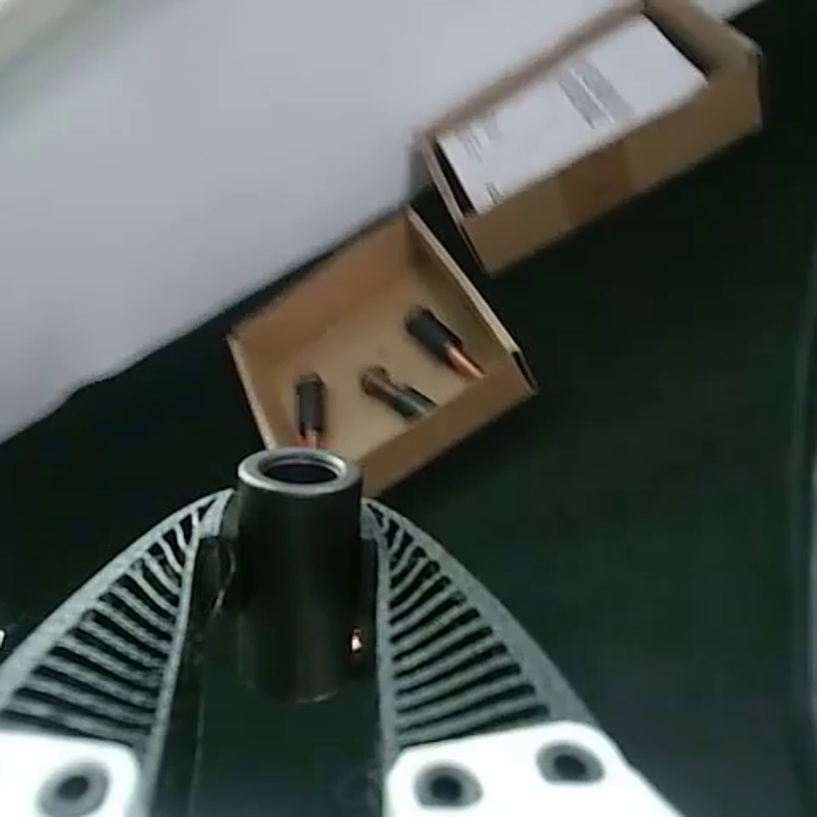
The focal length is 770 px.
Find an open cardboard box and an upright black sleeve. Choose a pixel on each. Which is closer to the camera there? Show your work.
Open cardboard box: at (317, 315), depth ≈ 54.5 cm
Upright black sleeve: at (298, 571), depth ≈ 12.1 cm
Comparison: 12.1 < 54.5
Closer: upright black sleeve
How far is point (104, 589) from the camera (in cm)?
10.3
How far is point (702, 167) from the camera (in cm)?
46.1
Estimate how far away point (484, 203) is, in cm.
47.4
